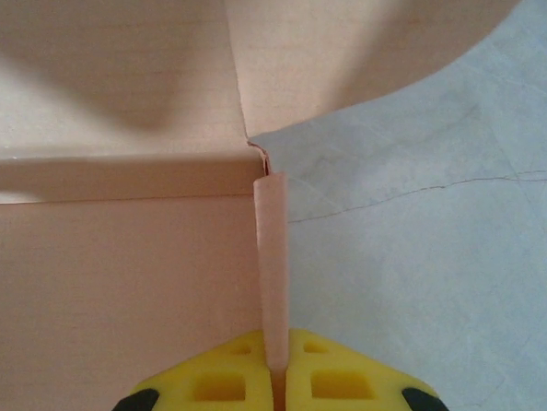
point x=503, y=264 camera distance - 11 cm.
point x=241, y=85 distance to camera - 11 cm.
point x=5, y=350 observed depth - 12 cm.
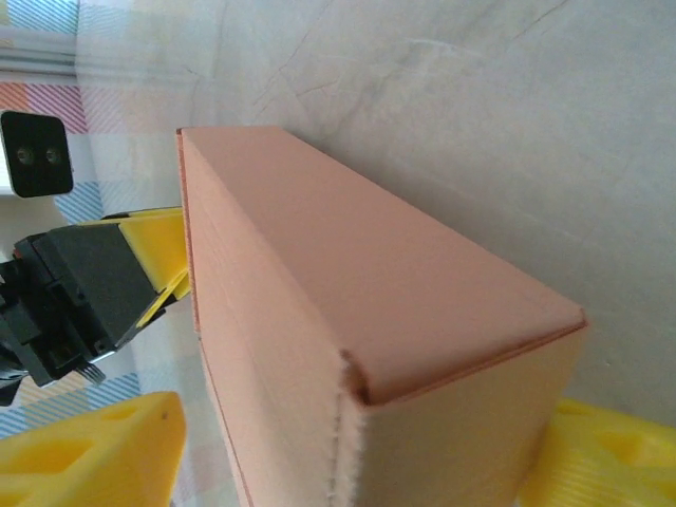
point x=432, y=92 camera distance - 12 cm.
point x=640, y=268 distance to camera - 8 cm.
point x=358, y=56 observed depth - 14 cm.
